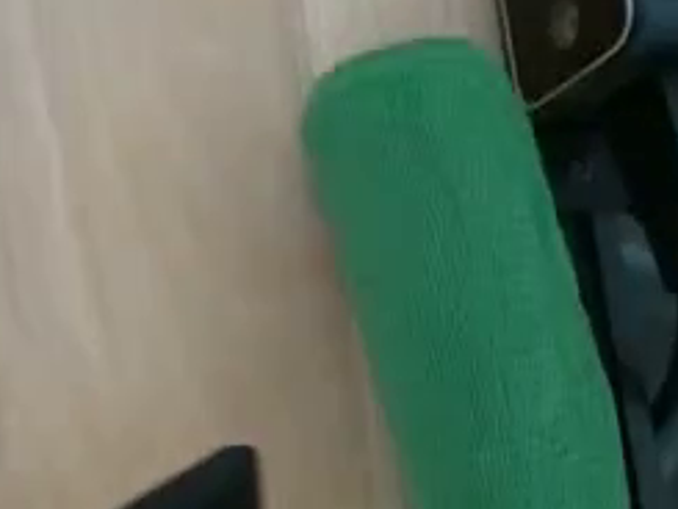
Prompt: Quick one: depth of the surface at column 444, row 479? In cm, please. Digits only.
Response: 16.2

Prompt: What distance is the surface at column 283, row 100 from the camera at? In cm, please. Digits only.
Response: 20.0

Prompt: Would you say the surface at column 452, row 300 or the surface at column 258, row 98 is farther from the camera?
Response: surface at column 258, row 98

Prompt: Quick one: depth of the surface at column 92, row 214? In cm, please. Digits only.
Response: 18.8

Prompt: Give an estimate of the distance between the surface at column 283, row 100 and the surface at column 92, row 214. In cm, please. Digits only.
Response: 4.7

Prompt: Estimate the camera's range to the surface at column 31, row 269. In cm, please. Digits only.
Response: 18.3

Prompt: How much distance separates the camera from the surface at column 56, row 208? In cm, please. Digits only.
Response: 18.7

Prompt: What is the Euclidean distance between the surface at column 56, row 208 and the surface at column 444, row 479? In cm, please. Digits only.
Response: 9.4

